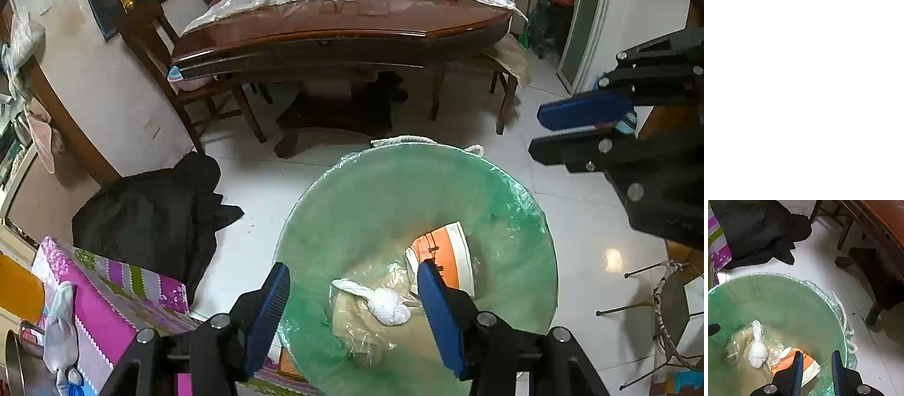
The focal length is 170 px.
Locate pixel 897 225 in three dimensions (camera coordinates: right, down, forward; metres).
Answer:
(0.266, -0.223, 0.431)

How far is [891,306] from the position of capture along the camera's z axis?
1010mm

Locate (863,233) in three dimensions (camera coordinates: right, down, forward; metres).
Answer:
(0.586, -0.691, 1.659)

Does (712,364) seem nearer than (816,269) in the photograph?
Yes

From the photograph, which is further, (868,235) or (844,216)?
(844,216)

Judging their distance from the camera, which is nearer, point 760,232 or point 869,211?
point 869,211

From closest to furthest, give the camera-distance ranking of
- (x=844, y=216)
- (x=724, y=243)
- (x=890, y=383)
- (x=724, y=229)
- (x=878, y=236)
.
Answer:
(x=878, y=236) < (x=724, y=243) < (x=890, y=383) < (x=724, y=229) < (x=844, y=216)

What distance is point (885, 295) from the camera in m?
1.016

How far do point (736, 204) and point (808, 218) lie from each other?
2.312 feet

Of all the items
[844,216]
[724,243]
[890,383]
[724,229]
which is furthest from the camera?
[844,216]

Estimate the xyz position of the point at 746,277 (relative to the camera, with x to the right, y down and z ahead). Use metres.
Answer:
(-0.101, -0.035, 0.279)

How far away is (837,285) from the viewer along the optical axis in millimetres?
1247

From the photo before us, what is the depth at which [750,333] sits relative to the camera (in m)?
0.387

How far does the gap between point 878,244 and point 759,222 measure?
1.020 metres

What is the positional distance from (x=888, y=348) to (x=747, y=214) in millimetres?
1424

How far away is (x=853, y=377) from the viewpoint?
0.289 feet

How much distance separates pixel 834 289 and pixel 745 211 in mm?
929

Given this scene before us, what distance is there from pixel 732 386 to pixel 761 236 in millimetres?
1140

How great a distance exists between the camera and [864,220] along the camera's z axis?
50.2 cm

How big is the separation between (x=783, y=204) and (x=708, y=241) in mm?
1023

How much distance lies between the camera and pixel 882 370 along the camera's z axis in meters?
0.958

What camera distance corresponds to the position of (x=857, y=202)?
1.647ft

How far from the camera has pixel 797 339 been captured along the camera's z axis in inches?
14.19
